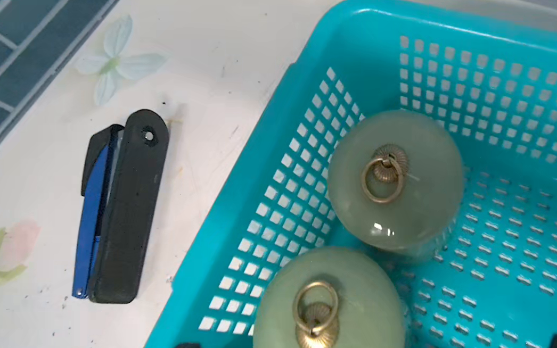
[request] So how far away from us is the point at (x=176, y=213) in this picture, in cm? Roughly is fine. Digits only.
[reply] 36
[request] What's the distance to the point at (x=391, y=48) from the camera position, in cm? Roughly is fine. Digits only.
[reply] 23
[request] Answer this for the image: the point at (x=236, y=266) closer to the camera than the point at (x=122, y=168)?
[reply] Yes.
[request] If I'm looking through this camera, how far away is the point at (x=116, y=135), in cm? Roughly is fine. Digits only.
[reply] 38
[request] Which is further off, the point at (x=109, y=135) or the point at (x=547, y=63)?
[reply] point at (x=109, y=135)
